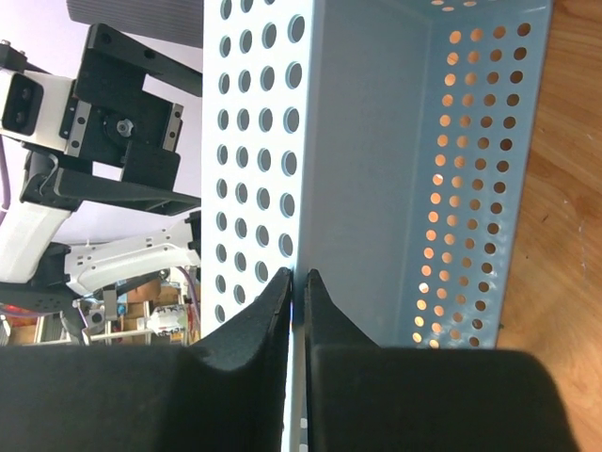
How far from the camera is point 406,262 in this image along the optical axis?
10.93 inches

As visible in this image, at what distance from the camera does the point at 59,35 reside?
2.250ft

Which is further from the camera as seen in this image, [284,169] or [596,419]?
[596,419]

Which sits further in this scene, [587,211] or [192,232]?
[192,232]

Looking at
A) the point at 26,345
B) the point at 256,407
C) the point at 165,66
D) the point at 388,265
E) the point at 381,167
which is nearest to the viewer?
the point at 26,345

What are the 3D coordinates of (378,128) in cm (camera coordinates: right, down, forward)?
(4.7, -5.8, 24.0)

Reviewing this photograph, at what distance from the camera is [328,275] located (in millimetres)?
228

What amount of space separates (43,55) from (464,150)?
0.742 metres

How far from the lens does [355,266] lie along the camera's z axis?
0.243m

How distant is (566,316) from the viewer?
0.812ft

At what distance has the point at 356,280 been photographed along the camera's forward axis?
0.807ft

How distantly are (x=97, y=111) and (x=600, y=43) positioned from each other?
0.366 metres

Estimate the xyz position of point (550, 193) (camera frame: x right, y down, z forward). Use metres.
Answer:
(0.163, -0.021, 0.255)

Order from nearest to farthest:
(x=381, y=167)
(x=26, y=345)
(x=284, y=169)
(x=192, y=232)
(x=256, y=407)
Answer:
(x=26, y=345) → (x=256, y=407) → (x=284, y=169) → (x=381, y=167) → (x=192, y=232)

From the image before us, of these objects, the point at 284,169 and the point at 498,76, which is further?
the point at 498,76

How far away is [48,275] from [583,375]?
64.5cm

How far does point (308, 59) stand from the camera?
5.30 inches

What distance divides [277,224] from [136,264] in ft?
1.715

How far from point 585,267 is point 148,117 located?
365mm

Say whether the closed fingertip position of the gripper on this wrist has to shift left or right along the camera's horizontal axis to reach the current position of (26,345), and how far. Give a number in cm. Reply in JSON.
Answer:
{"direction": "left", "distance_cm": 2.4}

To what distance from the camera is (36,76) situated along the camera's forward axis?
0.314m

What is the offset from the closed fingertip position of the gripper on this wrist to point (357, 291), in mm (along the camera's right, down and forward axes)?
(35, 21, 98)

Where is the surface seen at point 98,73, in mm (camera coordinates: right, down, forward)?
(-163, -123, 330)

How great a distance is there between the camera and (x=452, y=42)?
24.4cm

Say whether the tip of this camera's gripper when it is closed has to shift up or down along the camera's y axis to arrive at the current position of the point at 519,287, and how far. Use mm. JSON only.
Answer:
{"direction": "down", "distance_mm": 25}

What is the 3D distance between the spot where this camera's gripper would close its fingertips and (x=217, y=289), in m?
0.059

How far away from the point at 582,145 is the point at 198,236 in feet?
1.690
